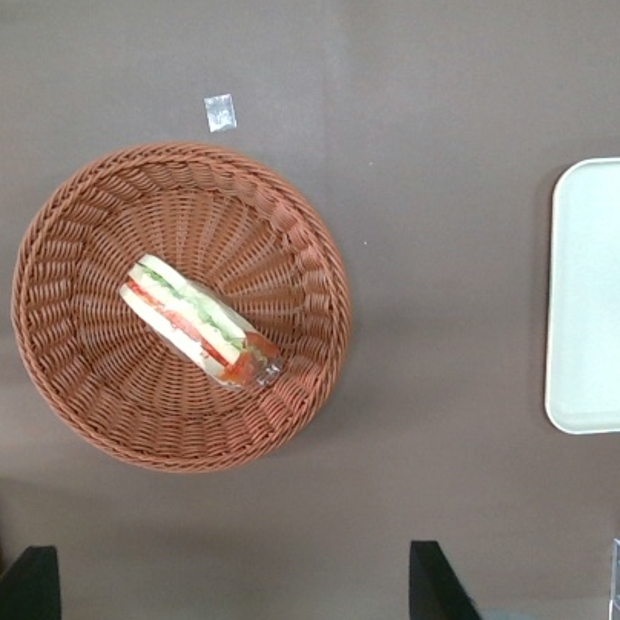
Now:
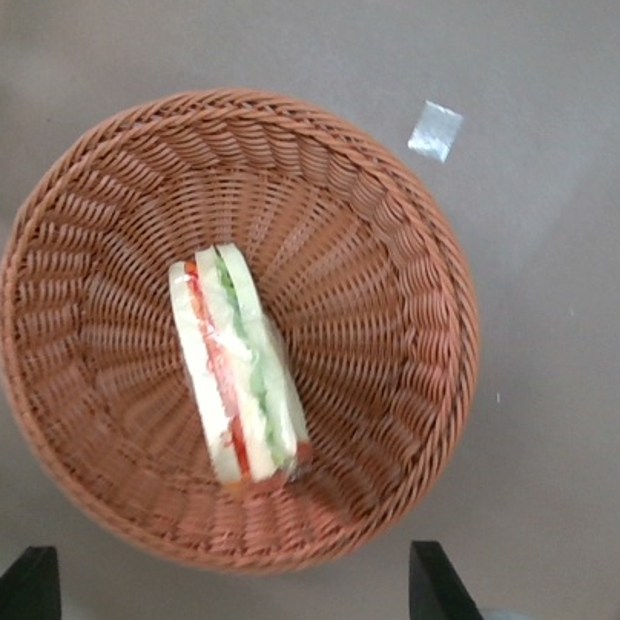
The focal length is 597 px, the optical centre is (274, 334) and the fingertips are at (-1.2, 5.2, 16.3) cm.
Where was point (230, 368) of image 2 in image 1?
[184, 318]
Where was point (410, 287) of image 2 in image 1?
[265, 211]
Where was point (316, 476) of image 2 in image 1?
[290, 361]
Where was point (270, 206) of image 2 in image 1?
[154, 218]
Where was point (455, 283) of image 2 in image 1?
[281, 191]
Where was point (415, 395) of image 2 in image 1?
[310, 272]
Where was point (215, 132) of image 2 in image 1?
[93, 196]
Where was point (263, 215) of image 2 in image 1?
[153, 226]
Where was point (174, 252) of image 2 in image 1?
[116, 282]
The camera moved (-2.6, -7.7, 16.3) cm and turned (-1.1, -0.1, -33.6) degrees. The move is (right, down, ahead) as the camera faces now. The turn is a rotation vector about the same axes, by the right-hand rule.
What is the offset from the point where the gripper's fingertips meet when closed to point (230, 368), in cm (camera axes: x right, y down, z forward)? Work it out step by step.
Match in image 1: (184, 318)
Lens distortion: small
Corrected for the turn = (184, 318) rotated by (1.1, 0.1, 33.6) degrees = (212, 260)
Disparity in y = 260 − 368 = -108 px
Pixels from centre = 260 − 334 = -74 px
Depth = (focal length × move down − pixels from centre × move ahead) / disparity = (597 × (-7.7) − (-74) × 16.3) / (-108) = (-4596.9 − (-1206.2)) / (-108) = -3390.7 / (-108) = 31.4 cm
Right of the camera = (x − centre x) × depth / focal length = (230 − 274) × 31.4 / 597 = -2.3 cm
Down from the camera = (y − centre y) × depth / focal length = (368 − 334) × 31.4 / 597 = 1.8 cm
From the fingertips = (right, down, depth) − fingertips = (-2.3, 1.8, 31.4) − (-1.2, 5.2, 16.3) = (-1.1, -3.4, 15.1) cm
Would closing now pinch that exact spot? no
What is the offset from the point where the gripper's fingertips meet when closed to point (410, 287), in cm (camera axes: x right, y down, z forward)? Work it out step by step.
Match in image 1: (265, 211)
Lens distortion: small
Corrected for the turn = (265, 211) rotated by (1.1, 0.1, 33.6) degrees = (339, 216)
Disparity in x = 339 − 410 = -71 px
Pixels from centre = 339 − 274 = 65 px
Depth = (focal length × move right − pixels from centre × move ahead) / disparity = (597 × (-2.6) − 65 × 16.3) / (-71) = (-1552.2 − 1059.5) / (-71) = -2611.7 / (-71) = 36.8 cm
Right of the camera = (x − centre x) × depth / focal length = (410 − 274) × 36.8 / 597 = 8.4 cm
Down from the camera = (y − centre y) × depth / focal length = (287 − 334) × 36.8 / 597 = -2.9 cm
From the fingertips = (right, down, depth) − fingertips = (8.4, -2.9, 36.8) − (-1.2, 5.2, 16.3) = (9.6, -8.1, 20.5) cm
Would closing now pinch that exact spot? no
